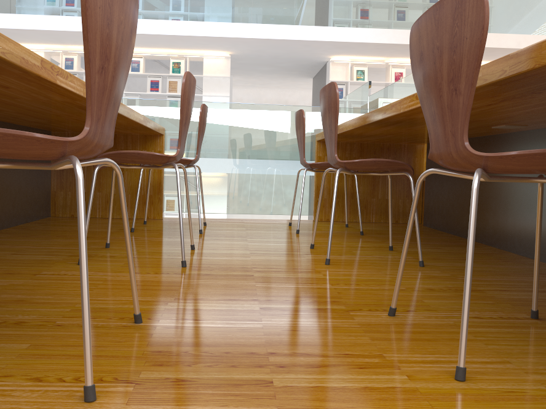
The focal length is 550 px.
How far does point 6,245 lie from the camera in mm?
2268

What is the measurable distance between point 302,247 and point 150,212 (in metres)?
1.44

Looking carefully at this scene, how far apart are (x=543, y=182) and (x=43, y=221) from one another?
2.86 metres

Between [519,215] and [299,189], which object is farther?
[299,189]

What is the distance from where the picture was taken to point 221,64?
9432 mm

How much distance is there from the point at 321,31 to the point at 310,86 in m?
4.56

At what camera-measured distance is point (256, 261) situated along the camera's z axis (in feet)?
6.79

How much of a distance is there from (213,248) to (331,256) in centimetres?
51

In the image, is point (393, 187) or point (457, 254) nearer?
point (457, 254)

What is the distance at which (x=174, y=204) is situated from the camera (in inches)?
146

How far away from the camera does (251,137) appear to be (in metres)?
3.76

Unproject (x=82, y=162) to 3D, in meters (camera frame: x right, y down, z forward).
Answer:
(-0.37, -0.08, 1.04)

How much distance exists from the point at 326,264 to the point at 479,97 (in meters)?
0.86

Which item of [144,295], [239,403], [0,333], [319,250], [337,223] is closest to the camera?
[239,403]

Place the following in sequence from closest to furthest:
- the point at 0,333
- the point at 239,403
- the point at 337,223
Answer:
1. the point at 239,403
2. the point at 0,333
3. the point at 337,223

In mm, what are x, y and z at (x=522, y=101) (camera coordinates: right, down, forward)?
(674, -280, 1493)

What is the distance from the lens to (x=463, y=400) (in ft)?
2.84

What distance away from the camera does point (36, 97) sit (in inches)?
66.4

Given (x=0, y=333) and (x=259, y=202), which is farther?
(x=259, y=202)

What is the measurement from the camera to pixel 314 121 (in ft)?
12.5

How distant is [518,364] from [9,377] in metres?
0.91

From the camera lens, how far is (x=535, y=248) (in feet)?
4.39

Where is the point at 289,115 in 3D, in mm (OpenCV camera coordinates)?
(113, -618, 3790)
